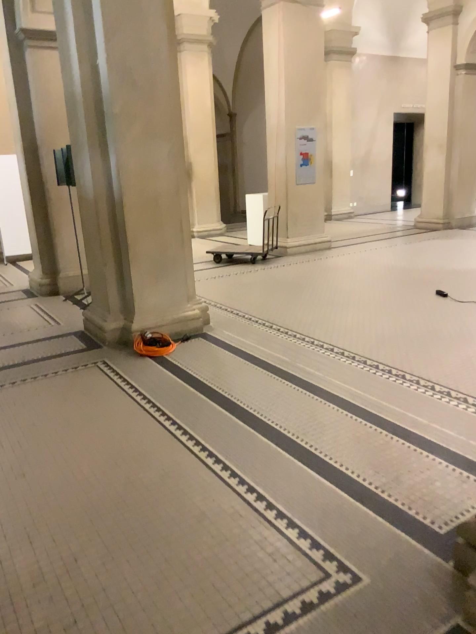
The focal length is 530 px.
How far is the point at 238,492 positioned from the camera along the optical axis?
8.36ft

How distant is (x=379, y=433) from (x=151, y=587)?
5.17 ft

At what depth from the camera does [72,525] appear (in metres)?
2.39

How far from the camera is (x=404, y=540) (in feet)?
7.11

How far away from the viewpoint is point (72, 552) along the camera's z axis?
2217 millimetres

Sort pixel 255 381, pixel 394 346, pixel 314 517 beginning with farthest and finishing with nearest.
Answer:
pixel 394 346 → pixel 255 381 → pixel 314 517

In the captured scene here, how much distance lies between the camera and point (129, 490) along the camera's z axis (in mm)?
2617

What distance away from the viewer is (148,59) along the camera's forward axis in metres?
4.43

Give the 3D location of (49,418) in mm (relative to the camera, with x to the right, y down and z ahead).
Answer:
(-1223, 709, 3447)

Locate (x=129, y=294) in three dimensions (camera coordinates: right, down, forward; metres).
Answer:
(-0.97, -0.14, 4.75)

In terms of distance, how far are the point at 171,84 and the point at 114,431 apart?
3.03m

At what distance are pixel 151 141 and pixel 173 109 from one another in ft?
1.20

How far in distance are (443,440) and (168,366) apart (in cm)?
222

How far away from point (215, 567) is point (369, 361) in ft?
7.94

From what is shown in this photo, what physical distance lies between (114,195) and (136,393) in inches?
72.0

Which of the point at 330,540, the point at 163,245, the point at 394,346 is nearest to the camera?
the point at 330,540

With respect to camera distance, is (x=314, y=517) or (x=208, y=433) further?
(x=208, y=433)

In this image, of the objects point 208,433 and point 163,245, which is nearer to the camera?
point 208,433

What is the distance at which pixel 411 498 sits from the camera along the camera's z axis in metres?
2.42

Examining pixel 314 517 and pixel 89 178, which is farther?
pixel 89 178

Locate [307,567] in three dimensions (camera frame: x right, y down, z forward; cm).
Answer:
(27, 100, 205)

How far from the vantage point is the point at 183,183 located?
4863 mm

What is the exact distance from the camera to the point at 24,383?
4.03m
